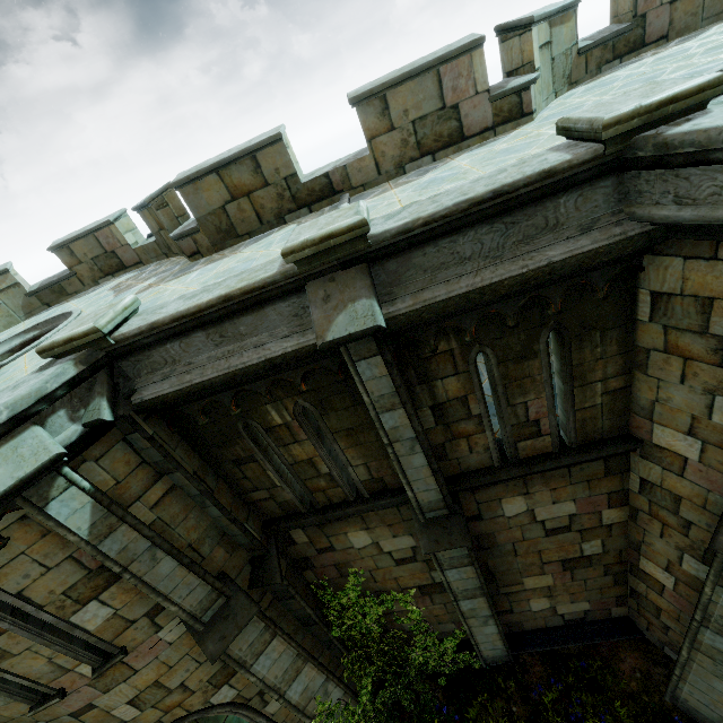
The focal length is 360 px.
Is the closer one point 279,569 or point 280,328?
point 280,328

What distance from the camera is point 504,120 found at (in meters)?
6.42

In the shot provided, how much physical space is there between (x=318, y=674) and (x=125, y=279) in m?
10.6

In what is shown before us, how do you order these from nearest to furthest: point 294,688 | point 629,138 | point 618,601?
point 629,138 → point 294,688 → point 618,601

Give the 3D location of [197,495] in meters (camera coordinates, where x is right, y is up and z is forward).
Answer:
(-2.73, -2.22, 6.00)

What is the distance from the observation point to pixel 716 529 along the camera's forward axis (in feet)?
15.8

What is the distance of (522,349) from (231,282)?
154 inches

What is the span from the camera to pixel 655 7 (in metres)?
7.55

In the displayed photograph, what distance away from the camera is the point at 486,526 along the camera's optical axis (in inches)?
276

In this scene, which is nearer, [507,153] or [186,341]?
[186,341]

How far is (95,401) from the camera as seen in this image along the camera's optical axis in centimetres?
461

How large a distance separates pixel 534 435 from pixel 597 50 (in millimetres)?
8277

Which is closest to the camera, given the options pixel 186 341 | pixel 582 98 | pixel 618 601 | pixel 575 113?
pixel 575 113

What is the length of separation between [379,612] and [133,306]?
26.5ft

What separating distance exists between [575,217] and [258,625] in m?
8.12

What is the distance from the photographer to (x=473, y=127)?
21.2 ft

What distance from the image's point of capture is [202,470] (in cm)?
603

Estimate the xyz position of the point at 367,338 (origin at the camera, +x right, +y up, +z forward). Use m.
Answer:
(0.07, 0.28, 4.32)

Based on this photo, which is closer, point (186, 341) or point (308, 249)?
point (308, 249)

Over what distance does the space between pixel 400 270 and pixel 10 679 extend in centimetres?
788

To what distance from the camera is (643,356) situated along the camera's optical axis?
4848 mm

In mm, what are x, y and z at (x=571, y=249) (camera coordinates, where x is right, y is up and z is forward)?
(2256, 1210, 3893)

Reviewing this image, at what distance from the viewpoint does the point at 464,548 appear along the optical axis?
6480 mm
